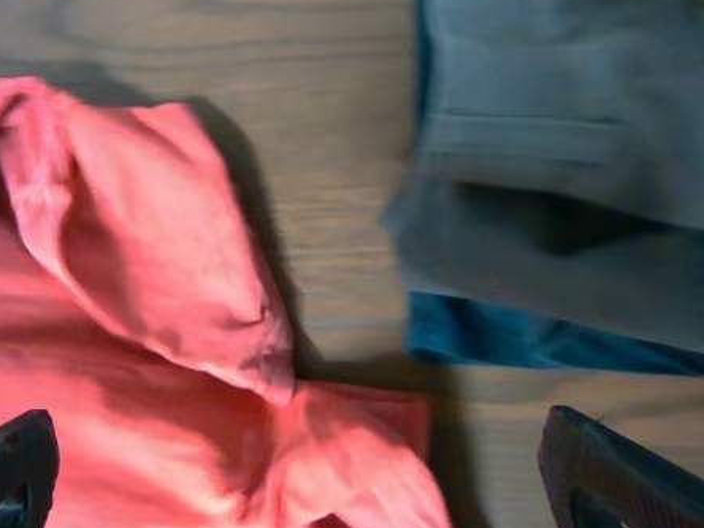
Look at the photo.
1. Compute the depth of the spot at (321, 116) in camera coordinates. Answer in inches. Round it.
11 inches
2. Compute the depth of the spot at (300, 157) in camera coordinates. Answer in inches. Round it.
11 inches
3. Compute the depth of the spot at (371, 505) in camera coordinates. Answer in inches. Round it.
9 inches
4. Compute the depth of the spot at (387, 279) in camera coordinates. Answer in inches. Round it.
10 inches
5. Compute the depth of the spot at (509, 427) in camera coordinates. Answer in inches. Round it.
10 inches
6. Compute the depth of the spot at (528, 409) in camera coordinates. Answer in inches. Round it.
10 inches
